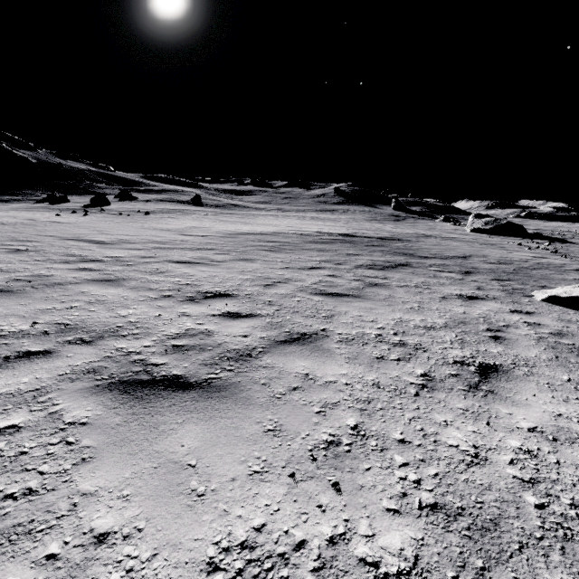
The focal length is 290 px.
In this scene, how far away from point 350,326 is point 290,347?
1.27 m

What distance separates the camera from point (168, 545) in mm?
1316

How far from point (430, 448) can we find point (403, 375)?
1.03 metres

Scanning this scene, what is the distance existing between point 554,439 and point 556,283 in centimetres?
1021

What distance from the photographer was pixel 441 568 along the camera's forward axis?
1.32 metres

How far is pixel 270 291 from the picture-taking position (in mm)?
5789

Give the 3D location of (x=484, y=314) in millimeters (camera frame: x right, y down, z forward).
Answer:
(3743, 478, 5559)

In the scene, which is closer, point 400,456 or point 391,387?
point 400,456

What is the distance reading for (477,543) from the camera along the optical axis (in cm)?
145

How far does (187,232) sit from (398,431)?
14.5 meters

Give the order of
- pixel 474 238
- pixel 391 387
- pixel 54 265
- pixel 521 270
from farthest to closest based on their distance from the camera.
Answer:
pixel 474 238, pixel 521 270, pixel 54 265, pixel 391 387

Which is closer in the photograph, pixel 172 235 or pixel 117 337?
pixel 117 337

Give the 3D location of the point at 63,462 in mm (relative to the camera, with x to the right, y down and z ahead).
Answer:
(-1312, 1007, 1683)

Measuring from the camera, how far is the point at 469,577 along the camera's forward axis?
4.25 feet

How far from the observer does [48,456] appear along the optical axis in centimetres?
171

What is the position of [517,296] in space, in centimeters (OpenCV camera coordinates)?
(584, 17, 743)

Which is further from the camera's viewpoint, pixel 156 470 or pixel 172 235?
pixel 172 235

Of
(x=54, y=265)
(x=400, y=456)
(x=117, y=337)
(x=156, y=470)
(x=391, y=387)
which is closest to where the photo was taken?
(x=156, y=470)

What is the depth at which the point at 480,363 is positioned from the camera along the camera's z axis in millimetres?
3512

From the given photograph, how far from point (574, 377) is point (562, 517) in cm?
251

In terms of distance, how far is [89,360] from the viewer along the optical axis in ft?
9.07

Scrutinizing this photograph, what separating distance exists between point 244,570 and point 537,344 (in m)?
4.95

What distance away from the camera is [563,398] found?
2.91 meters
